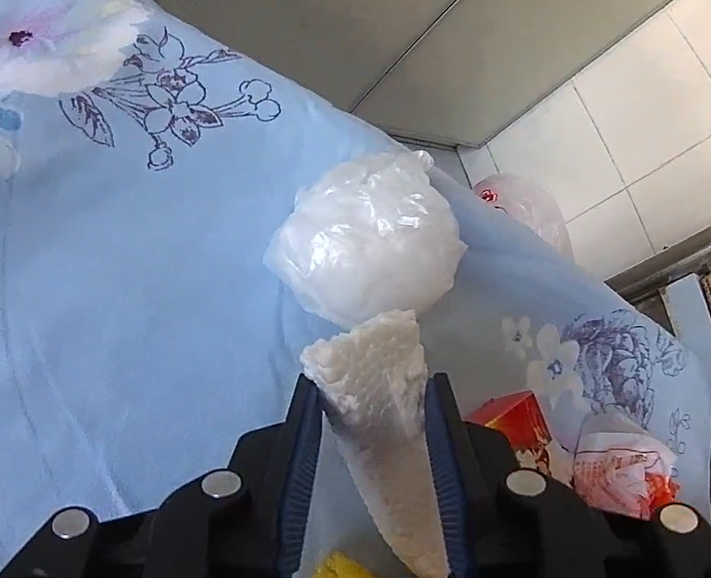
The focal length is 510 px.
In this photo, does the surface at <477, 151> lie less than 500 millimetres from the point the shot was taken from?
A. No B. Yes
A.
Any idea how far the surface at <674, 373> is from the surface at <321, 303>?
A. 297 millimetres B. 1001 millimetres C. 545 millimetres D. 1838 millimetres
A.
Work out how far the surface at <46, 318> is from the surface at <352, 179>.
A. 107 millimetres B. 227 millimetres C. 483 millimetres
A.
